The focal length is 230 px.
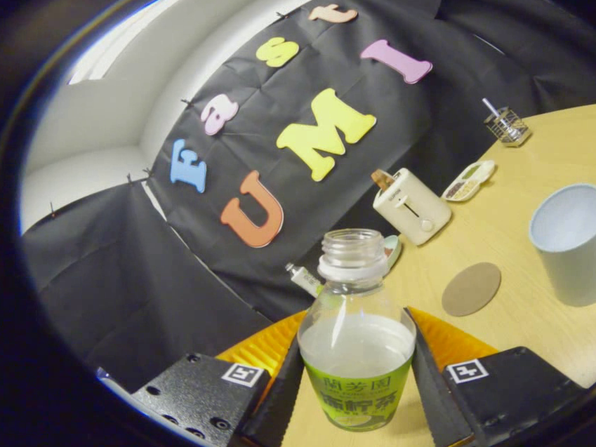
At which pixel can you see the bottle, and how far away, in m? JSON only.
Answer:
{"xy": [356, 341], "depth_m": 0.082}

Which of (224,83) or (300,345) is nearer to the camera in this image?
(300,345)

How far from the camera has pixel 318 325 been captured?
0.310ft

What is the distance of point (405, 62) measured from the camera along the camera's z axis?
56.0 cm

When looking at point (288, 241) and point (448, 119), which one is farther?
point (288, 241)

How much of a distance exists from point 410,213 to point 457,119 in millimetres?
494

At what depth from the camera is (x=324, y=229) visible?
847 mm

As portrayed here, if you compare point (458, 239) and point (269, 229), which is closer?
point (458, 239)

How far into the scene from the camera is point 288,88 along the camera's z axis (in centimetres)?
79.2

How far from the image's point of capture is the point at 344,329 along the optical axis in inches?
3.41

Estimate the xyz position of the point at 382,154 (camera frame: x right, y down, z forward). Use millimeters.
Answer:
(279, -272, 700)

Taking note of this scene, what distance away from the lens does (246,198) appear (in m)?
0.97

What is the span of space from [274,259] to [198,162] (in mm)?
679

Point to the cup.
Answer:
(577, 242)

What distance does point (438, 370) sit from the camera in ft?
0.18

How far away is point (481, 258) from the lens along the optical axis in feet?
0.88

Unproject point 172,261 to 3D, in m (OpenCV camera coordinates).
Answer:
(-0.629, 0.205, 0.960)

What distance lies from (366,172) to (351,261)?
721 millimetres

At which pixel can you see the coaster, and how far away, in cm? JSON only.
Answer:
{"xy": [470, 288], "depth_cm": 24.2}

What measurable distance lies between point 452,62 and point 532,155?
577mm
